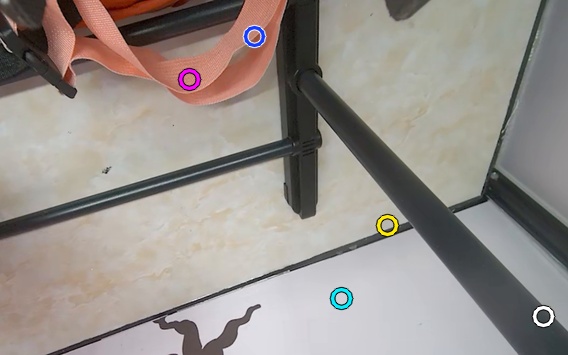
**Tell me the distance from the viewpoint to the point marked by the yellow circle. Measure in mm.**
643 mm.

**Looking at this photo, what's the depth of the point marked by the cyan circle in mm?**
617 mm.

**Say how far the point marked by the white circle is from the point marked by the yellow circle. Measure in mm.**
460 mm.

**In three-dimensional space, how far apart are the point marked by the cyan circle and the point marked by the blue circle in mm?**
445 mm.

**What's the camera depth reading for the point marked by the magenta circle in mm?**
299 mm.

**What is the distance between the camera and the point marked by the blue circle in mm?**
311 mm.

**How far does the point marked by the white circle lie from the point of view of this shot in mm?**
186 mm.

